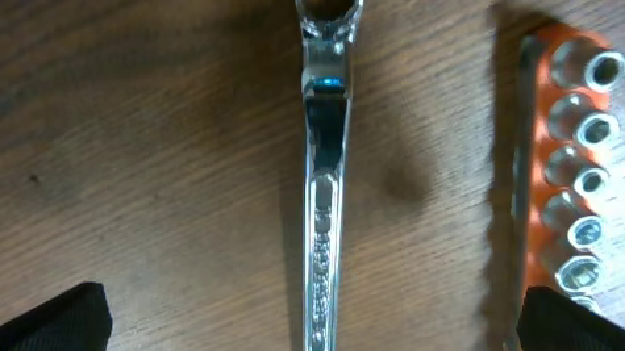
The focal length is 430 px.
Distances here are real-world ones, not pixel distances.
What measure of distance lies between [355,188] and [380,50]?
1.50 inches

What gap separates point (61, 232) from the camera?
0.125 meters

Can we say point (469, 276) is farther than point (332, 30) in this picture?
Yes

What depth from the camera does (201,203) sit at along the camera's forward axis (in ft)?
0.397

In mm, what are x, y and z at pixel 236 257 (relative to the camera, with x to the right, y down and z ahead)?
(-23, 24, 129)

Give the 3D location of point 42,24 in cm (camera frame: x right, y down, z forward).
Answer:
(-6.5, -3.6, 10.0)

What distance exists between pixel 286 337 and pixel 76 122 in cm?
9.1

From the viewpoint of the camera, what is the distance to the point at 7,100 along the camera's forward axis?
0.108 metres

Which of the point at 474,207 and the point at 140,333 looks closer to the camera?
the point at 474,207

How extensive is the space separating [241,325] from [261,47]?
89 mm

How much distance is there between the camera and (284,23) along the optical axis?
9.9cm

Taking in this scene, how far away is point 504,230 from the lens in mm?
124

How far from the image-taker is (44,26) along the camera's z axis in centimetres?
10.0

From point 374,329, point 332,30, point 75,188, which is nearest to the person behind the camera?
point 332,30

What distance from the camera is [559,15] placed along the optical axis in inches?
3.86

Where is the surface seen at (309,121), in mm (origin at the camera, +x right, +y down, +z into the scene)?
(-1, -13, 102)

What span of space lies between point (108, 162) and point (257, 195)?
0.041 meters

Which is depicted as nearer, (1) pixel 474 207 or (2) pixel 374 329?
(1) pixel 474 207

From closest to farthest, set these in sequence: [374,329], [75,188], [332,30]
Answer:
[332,30] → [75,188] → [374,329]

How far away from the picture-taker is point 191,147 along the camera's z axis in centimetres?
11.4

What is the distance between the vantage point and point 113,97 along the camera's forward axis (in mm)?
108

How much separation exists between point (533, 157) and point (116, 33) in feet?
0.345
